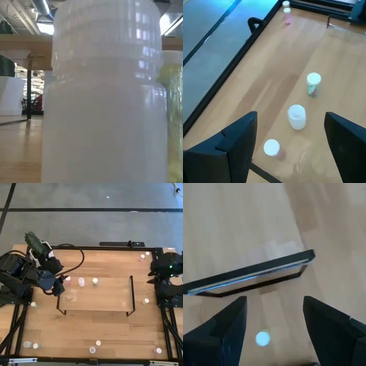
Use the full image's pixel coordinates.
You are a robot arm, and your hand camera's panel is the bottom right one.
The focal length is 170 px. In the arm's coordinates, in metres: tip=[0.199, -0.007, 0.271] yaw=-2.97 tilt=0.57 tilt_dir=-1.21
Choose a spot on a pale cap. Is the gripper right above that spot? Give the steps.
Pale cap: at (262, 338)
Going straight down, the gripper lands at: (278, 305)
Offset right in the image ≈ -0.032 m
Offset up in the image ≈ -0.066 m
Image right, in the arm's axes = (cos(yaw), sin(yaw)) = (cos(-2.97), sin(-2.97)) = (-0.985, -0.171)
Image up, in the arm's axes = (-sin(yaw), cos(yaw)) = (0.171, -0.985)
Move = offset right × image right + offset up × image up = -0.032 × (-0.985, -0.171) + (-0.066) × (0.171, -0.985) = (0.020, 0.070) m
Goal = tip + move = (0.199, -0.007) + (0.020, 0.070) = (0.219, 0.063) m
Length of the move = √(0.020² + 0.070²) = 0.073 m
Lined up (within 0.02 m)? 0.073 ≥ 0.02, so no
